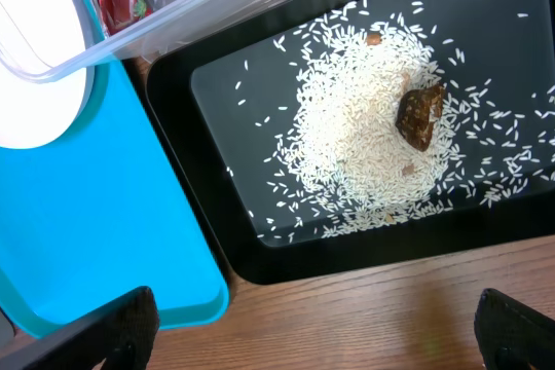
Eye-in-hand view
* **estimated depth of the brown scrap at column 421, row 103:** 213 millimeters.
* **wrist-cam end effector alignment to the brown scrap at column 421, row 103:** 68 millimeters to the right, then 29 millimeters up.
